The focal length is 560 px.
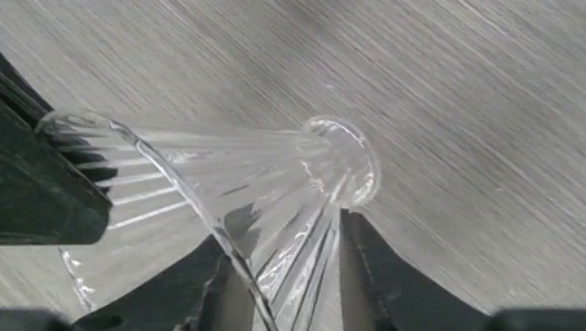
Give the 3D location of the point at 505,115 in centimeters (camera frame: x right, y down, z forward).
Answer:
(11.1, -2.6, 28.9)

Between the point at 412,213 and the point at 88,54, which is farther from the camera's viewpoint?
the point at 88,54

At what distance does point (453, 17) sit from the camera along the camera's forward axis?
0.30 metres

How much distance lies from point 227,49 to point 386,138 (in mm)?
106

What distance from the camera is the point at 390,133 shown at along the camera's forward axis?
30.3 cm

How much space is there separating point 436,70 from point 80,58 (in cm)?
21.4

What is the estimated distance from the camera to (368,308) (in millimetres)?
83

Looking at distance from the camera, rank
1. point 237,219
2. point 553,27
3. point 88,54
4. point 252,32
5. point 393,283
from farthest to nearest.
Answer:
point 88,54, point 252,32, point 553,27, point 237,219, point 393,283

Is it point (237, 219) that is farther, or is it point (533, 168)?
point (533, 168)

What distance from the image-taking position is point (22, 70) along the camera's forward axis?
13.96 inches

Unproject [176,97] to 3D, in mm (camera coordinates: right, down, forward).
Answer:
(-68, -40, 330)

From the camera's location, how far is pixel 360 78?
30.7 cm

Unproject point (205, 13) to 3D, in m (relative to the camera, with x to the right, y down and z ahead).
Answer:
(-0.052, -0.089, 0.329)

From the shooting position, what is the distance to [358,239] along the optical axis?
0.388 ft

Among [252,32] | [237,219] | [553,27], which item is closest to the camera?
[237,219]

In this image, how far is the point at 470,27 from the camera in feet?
0.97

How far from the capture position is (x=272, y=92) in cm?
31.8

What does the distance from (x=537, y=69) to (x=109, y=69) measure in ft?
0.81

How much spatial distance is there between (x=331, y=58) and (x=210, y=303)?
0.801 ft

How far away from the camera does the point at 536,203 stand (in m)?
0.28

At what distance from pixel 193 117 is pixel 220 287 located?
246mm

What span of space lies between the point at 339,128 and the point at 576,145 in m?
0.12

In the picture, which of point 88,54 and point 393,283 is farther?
point 88,54
